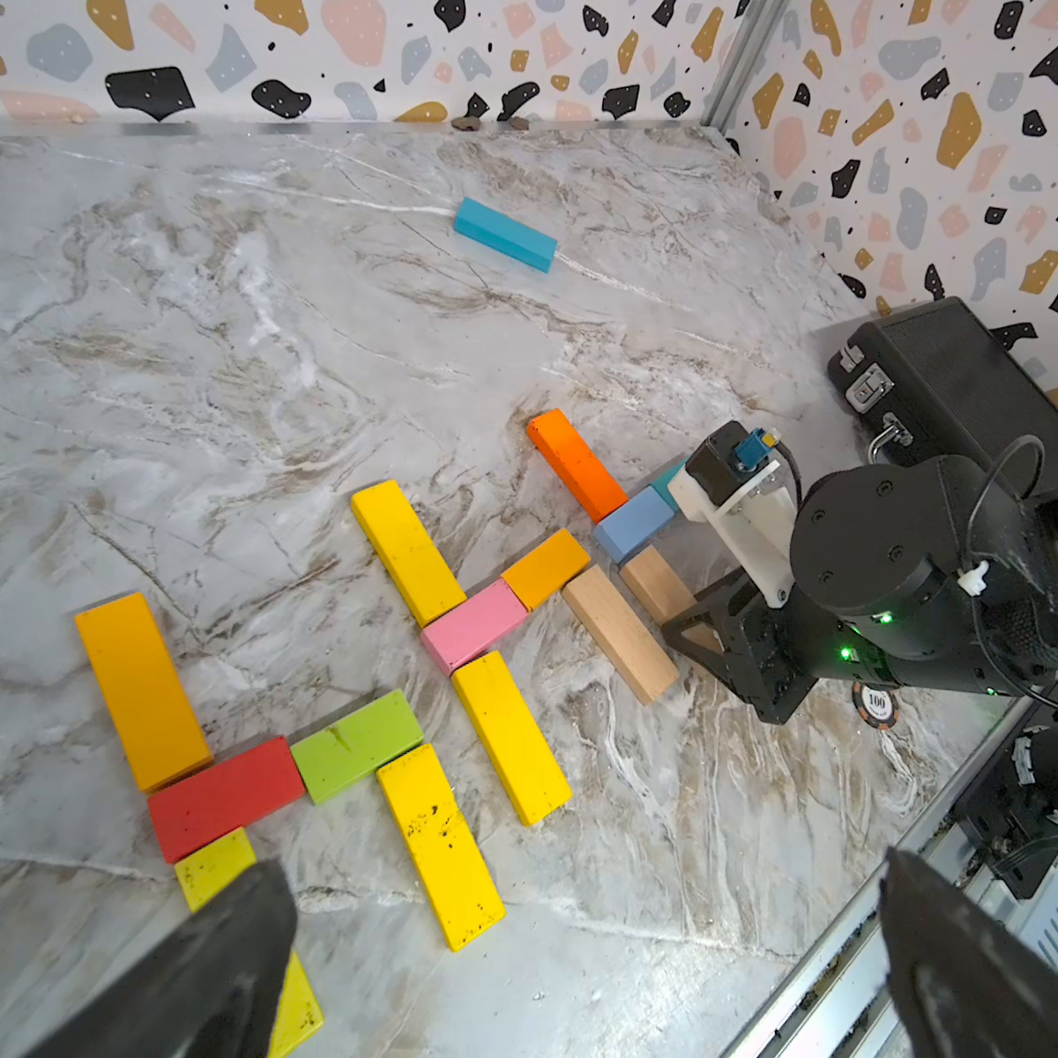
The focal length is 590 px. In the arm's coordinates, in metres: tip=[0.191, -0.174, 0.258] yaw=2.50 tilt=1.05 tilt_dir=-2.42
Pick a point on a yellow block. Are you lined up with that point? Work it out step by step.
Yellow block: pixel (444, 850)
Spot straight below the gripper: (412, 921)
Gap right in the image ≈ 0.011 m
Gap up in the image ≈ 0.029 m
Image right, in the arm's axes = (cos(yaw), sin(yaw)) = (cos(2.50), sin(2.50)) = (-0.801, 0.598)
Image up, in the arm's axes = (-sin(yaw), cos(yaw)) = (-0.598, -0.801)
Move = gap right · image right + gap up · image up = 0.011 · (-0.801, 0.598) + 0.029 · (-0.598, -0.801) = (-0.026, -0.017) m
Target = tip + move = (0.191, -0.174) + (-0.026, -0.017) = (0.165, -0.191) m
Distance to move = √((-0.026)² + (-0.017)²) = 0.031 m
Lined up (within 0.02 m)? 0.031 ≥ 0.02, so no
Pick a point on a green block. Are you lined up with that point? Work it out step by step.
Green block: pixel (339, 755)
Spot straight below the gripper: (412, 921)
Gap right in the image ≈ -0.047 m
Gap up in the image ≈ 0.068 m
Image right, in the arm's axes = (cos(yaw), sin(yaw)) = (cos(2.50), sin(2.50)) = (-0.801, 0.598)
Image up, in the arm's axes = (-sin(yaw), cos(yaw)) = (-0.598, -0.801)
Move = gap right · image right + gap up · image up = -0.047 · (-0.801, 0.598) + 0.068 · (-0.598, -0.801) = (-0.003, -0.083) m
Target = tip + move = (0.191, -0.174) + (-0.003, -0.083) = (0.188, -0.257) m
Distance to move = √((-0.003)² + (-0.083)²) = 0.083 m
Lined up (within 0.02 m)? 0.083 ≥ 0.02, so no
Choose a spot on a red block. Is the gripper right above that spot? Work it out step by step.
Red block: pixel (244, 787)
Spot straight below the gripper: (412, 921)
Gap right in the image ≈ -0.086 m
Gap up in the image ≈ 0.050 m
Image right, in the arm's axes = (cos(yaw), sin(yaw)) = (cos(2.50), sin(2.50)) = (-0.801, 0.598)
Image up, in the arm's axes = (-sin(yaw), cos(yaw)) = (-0.598, -0.801)
Move = gap right · image right + gap up · image up = -0.086 · (-0.801, 0.598) + 0.050 · (-0.598, -0.801) = (0.039, -0.091) m
Target = tip + move = (0.191, -0.174) + (0.039, -0.091) = (0.230, -0.265) m
Distance to move = √(0.039² + (-0.091)²) = 0.099 m
Lined up (within 0.02 m)? 0.099 ≥ 0.02, so no
